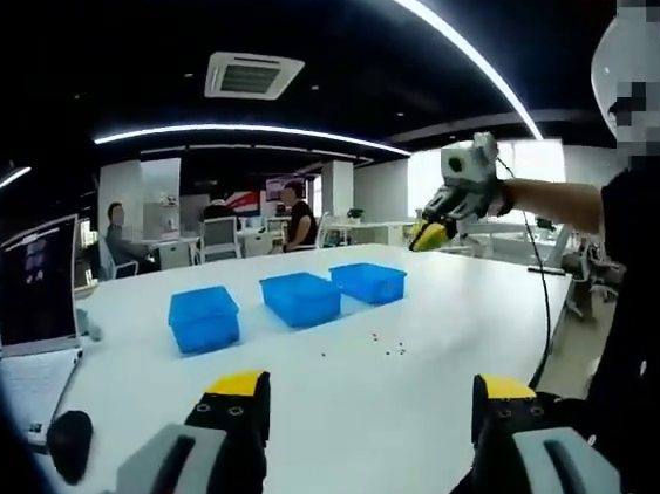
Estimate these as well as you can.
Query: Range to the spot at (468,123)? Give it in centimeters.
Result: 330.3
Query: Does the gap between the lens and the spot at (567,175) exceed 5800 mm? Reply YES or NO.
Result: NO.
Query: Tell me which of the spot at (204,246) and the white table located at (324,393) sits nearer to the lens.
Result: white table located at (324,393)
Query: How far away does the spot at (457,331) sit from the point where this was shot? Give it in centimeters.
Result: 34.9
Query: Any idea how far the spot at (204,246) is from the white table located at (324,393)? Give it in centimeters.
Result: 264.3
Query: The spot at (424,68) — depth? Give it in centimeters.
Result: 207.8
